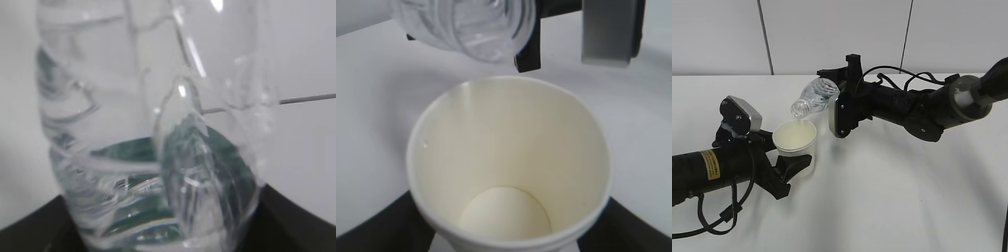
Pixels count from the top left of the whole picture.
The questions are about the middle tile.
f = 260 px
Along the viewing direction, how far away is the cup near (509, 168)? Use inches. Around 5.8 in.
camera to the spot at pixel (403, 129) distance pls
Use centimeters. That's 23.5 cm.
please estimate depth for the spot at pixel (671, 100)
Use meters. About 0.283 m.
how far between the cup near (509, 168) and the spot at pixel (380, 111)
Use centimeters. Roughly 16.6 cm.
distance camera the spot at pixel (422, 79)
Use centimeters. 29.5 cm.
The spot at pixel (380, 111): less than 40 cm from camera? yes
